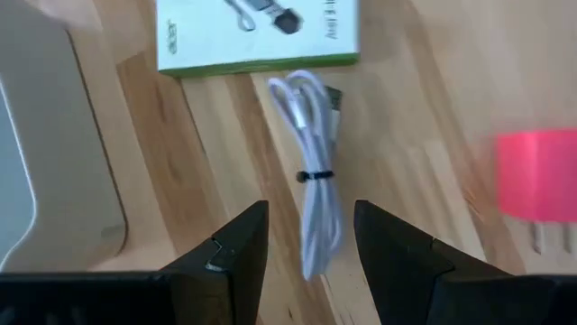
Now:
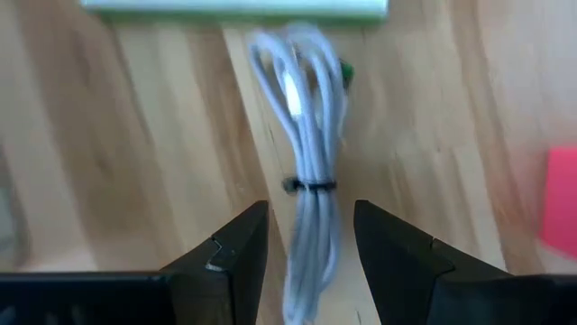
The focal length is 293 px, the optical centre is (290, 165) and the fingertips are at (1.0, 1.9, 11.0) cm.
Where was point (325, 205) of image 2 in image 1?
[325, 188]
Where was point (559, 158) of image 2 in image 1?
[506, 143]
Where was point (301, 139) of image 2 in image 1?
[306, 143]
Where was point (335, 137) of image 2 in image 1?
[328, 139]
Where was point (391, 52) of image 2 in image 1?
[370, 79]
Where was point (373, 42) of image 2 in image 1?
[356, 74]
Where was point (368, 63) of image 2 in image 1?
[353, 88]
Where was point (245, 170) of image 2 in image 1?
[271, 169]
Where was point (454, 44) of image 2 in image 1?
[415, 69]
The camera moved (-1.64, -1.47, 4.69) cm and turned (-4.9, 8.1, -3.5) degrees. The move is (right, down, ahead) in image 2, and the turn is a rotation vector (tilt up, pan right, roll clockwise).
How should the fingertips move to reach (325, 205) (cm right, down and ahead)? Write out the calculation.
In image 1: (325, 188)
Lens distortion: small
Without the rotation = (325, 188) rotated by (4.9, -8.1, 3.5) degrees = (283, 164)
Shift in x = 283 − 325 = -42 px
Pixels from centre = 283 − 290 = -7 px
Depth = (focal length × move right − pixels from centre × move ahead) / shift = (293 × (-1.64) − (-7) × 4.69) / (-42) = (-480.52 − (-32.83)) / (-42) = -447.69 / (-42) = 10.7 cm
Right of the camera = (x − centre x) × depth / focal length = (325 − 290) × 10.7 / 293 = 1.3 cm
Down from the camera = (y − centre y) × depth / focal length = (205 − 165) × 10.7 / 293 = 1.5 cm
Offset = (right, down, depth) − fingertips = (1.3, 1.5, 10.7) − (1.0, 1.9, 11.0) = (0.3, -0.4, -0.3) cm
Between the fingers? yes
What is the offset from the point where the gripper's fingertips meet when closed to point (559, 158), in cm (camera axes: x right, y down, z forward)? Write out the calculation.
In image 1: (506, 143)
Lens distortion: small
Without the rotation = (506, 143) rotated by (4.9, -8.1, 3.5) degrees = (451, 132)
Shift in x = 451 − 559 = -108 px
Pixels from centre = 451 − 290 = 161 px
Depth = (focal length × move right − pixels from centre × move ahead) / shift = (293 × (-1.64) − 161 × 4.69) / (-108) = (-480.52 − 755.09) / (-108) = -1235.61 / (-108) = 11.4 cm
Right of the camera = (x − centre x) × depth / focal length = (559 − 290) × 11.4 / 293 = 10.5 cm
Down from the camera = (y − centre y) × depth / focal length = (158 − 165) × 11.4 / 293 = -0.3 cm
Offset = (right, down, depth) − fingertips = (10.5, -0.3, 11.4) − (1.0, 1.9, 11.0) = (9.5, -2.2, 0.4) cm
Between the fingers? no
